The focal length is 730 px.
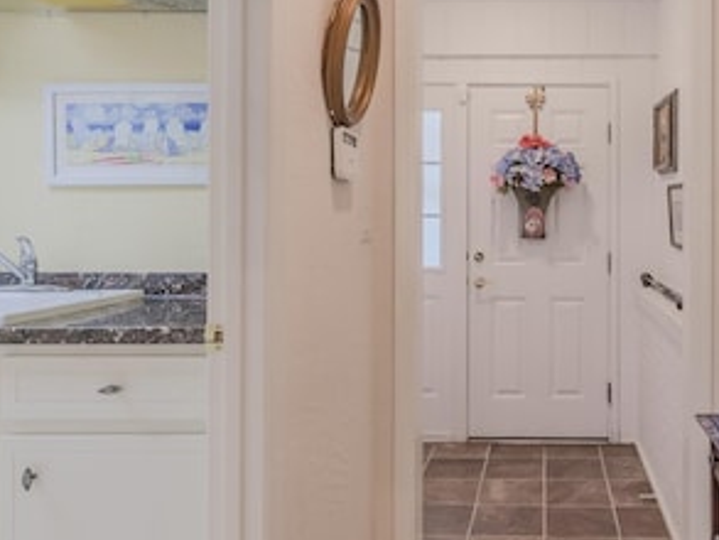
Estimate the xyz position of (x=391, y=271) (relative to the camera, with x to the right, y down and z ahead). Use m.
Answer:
(0.12, 0.00, 2.47)

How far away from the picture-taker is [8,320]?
6.10 feet

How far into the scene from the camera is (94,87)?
8.10 feet

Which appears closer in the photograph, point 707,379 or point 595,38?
point 707,379

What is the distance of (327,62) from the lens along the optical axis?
6.03 feet

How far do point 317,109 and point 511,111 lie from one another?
2238 mm

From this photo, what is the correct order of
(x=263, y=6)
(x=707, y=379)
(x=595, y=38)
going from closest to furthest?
(x=263, y=6)
(x=707, y=379)
(x=595, y=38)

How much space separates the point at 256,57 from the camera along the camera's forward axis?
150cm

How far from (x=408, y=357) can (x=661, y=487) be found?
135cm

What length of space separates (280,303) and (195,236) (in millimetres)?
978

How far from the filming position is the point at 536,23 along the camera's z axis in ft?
12.2

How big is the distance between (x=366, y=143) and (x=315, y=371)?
0.82m

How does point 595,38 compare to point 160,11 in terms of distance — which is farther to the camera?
point 595,38

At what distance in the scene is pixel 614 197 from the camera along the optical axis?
3.71m

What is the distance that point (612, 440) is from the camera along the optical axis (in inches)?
149

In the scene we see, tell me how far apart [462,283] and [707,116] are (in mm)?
1912

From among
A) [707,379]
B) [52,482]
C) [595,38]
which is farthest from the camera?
[595,38]

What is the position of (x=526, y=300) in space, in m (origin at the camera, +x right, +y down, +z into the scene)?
(0.92, 0.17, 3.88)

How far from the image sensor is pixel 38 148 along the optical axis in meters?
2.53

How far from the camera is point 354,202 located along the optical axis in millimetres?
2196

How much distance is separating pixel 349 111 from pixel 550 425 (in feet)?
8.31

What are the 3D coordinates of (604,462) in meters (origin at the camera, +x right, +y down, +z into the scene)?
(1.23, 0.97, 3.51)

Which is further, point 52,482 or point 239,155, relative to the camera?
point 52,482
